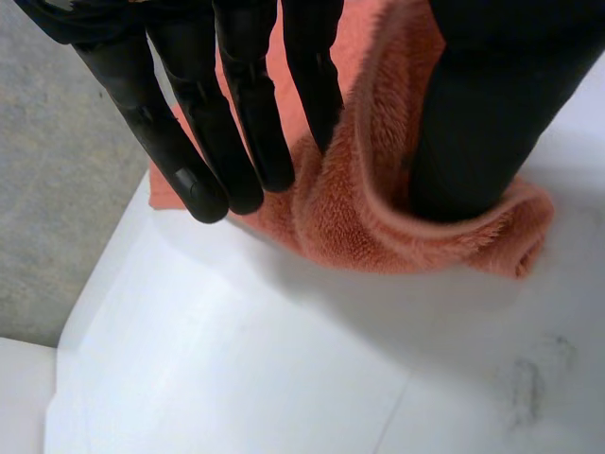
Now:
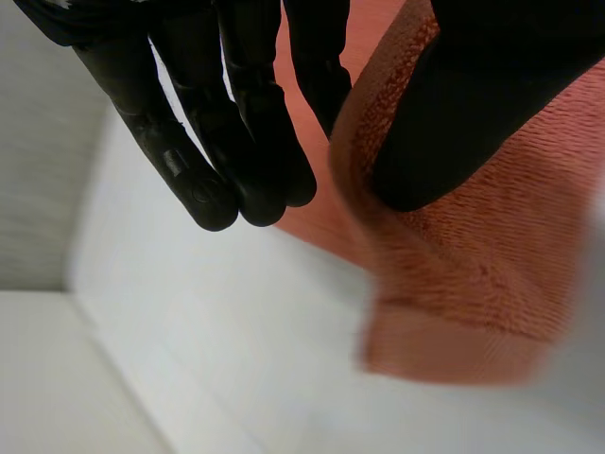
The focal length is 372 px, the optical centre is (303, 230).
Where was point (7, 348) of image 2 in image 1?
out of view
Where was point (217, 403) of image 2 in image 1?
out of view
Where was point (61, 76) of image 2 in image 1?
[97, 116]
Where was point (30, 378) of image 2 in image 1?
out of view
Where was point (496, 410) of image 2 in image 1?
out of view
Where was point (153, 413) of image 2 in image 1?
out of view
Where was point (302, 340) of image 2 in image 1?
out of view
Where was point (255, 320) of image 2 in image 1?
out of view
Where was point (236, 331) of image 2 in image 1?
out of view
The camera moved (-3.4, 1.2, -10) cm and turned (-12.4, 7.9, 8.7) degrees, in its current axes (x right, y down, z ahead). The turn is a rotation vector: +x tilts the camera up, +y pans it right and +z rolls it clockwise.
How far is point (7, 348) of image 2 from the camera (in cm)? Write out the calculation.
In image 1: out of view, so can't triangulate
Depth ≈ 41.3 cm
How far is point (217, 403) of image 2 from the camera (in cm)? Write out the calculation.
In image 1: out of view, so can't triangulate
Depth ≈ 31.0 cm
